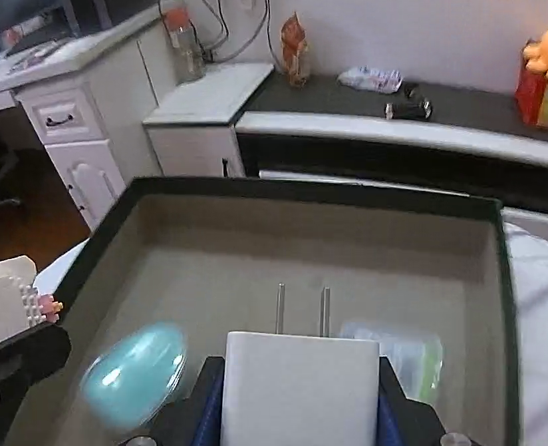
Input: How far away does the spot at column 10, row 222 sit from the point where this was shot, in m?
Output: About 1.715 m
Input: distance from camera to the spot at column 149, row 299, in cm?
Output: About 29.9 cm
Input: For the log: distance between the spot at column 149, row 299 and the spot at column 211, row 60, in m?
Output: About 1.282 m
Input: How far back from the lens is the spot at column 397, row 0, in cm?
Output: About 106.3 cm
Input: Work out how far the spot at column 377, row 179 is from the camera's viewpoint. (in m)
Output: About 1.091 m
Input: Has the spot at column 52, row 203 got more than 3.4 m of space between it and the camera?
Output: No
